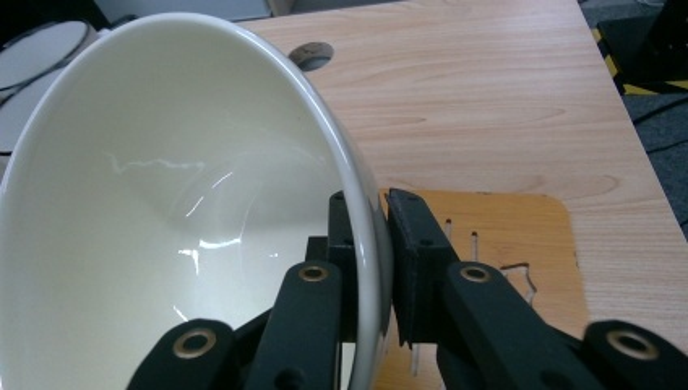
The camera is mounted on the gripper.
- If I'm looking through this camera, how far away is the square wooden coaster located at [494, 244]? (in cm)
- ~20.3 cm.
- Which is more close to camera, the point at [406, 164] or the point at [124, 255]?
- The point at [124, 255].
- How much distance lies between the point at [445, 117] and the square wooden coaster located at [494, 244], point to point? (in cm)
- ~11.0 cm.
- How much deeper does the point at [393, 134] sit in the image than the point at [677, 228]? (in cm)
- ~8.0 cm.
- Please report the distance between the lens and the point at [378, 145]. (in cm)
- ~26.6 cm.
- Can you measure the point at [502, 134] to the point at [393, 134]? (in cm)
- ~7.7 cm.
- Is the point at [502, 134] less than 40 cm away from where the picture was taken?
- Yes.
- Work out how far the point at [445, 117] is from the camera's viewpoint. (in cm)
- ~26.8 cm.
